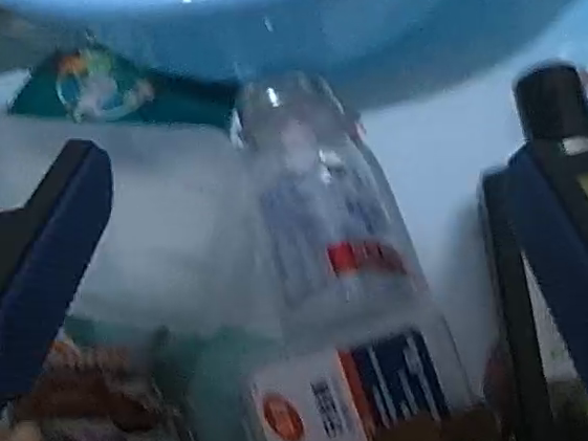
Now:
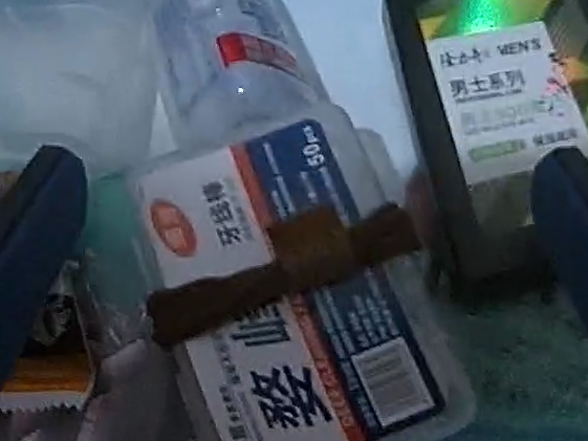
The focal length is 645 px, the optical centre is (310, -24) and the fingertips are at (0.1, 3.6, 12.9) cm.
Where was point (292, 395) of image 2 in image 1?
out of view
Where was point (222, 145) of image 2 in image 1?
[329, 344]
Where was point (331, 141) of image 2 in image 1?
[430, 349]
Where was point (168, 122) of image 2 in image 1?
[271, 299]
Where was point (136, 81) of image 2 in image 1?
[235, 241]
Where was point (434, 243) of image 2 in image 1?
[506, 407]
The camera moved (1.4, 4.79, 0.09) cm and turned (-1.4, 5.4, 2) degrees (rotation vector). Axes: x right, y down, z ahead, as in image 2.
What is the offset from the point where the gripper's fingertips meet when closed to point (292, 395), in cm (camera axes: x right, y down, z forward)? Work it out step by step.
Same point in image 1: out of view, so can't triangulate
Depth by eye ≈ 10.4 cm
Right of the camera ≈ -0.3 cm
Down from the camera ≈ 8.0 cm
From the fingertips = (right, down, depth) − fingertips = (-0.3, 8.0, 10.4) − (0.1, 3.6, 12.9) = (-0.4, 4.4, -2.5) cm
Is that point where the fingertips would close? no
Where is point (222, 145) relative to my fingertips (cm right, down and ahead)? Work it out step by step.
Same point in image 1: (329, 344)
Lens distortion: too large to triangulate
Depth by eye ≈ 13.6 cm
Right of the camera = (x − centre x) × depth ÷ focal length = (222 − 310) × 13.6 ÷ 645 = -1.9 cm
Down from the camera = (y − centre y) × depth ÷ focal length = (145 − (-24)) × 13.6 ÷ 645 = 3.6 cm
From the fingertips = (right, down, depth) − fingertips = (-1.9, 3.6, 13.6) − (0.1, 3.6, 12.9) = (-2.0, 0.0, 0.7) cm
Is that point where the fingertips would close? maybe
